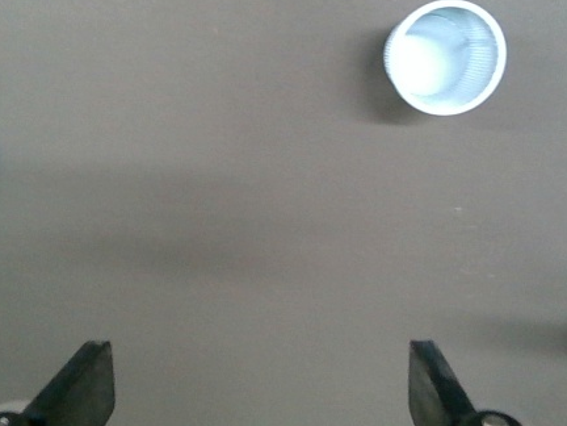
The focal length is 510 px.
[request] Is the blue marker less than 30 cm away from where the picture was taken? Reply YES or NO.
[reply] No blue marker in view.
